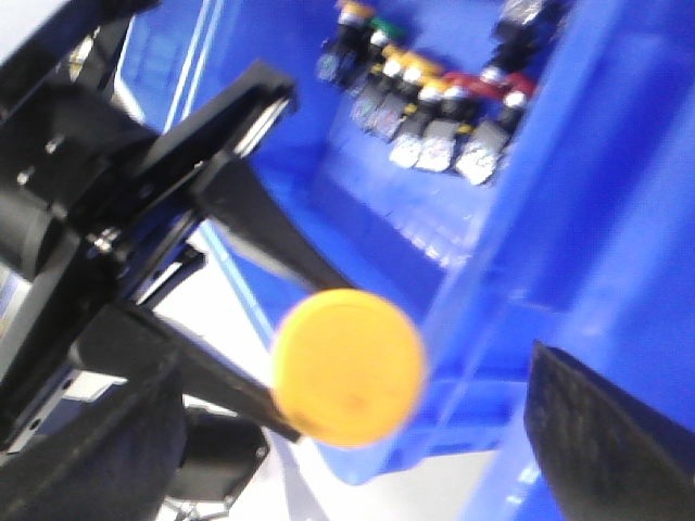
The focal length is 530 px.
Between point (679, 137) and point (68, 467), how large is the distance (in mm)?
187

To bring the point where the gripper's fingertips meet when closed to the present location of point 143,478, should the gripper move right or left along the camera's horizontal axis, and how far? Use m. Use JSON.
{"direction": "left", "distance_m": 0.038}

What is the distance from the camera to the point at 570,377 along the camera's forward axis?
0.322 ft

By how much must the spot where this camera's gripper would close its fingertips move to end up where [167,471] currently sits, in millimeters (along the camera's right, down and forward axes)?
(-37, 12, -10)

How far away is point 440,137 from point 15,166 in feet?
0.917

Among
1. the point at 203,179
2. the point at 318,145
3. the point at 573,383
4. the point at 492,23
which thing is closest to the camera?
the point at 573,383

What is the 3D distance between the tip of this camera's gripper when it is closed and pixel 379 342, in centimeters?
1.2

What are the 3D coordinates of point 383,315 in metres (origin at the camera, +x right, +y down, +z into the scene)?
(0.007, 0.015, 0.122)

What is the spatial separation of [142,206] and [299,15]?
14.83 inches

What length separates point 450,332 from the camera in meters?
0.197

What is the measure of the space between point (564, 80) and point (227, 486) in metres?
0.415

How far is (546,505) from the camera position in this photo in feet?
0.579

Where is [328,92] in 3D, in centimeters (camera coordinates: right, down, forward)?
(-2.3, -15.8, 53.6)

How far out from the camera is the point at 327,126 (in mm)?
550

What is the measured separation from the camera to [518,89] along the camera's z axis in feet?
1.086

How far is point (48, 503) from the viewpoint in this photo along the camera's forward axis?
0.224 feet

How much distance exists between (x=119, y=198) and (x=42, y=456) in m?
0.101

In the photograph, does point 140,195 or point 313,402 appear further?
point 140,195

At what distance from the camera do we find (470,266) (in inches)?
7.74

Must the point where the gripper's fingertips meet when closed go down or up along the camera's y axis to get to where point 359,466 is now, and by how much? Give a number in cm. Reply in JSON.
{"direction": "down", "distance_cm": 5.9}

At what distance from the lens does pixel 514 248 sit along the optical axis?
0.637 feet

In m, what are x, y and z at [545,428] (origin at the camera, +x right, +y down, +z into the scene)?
(0.039, 0.036, 0.108)

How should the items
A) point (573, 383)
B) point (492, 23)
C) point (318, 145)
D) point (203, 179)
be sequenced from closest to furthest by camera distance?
point (573, 383) → point (203, 179) → point (492, 23) → point (318, 145)

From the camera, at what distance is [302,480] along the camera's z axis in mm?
471

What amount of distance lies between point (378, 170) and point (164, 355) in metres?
0.337

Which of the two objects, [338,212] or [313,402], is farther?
[338,212]

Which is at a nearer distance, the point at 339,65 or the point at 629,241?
the point at 629,241
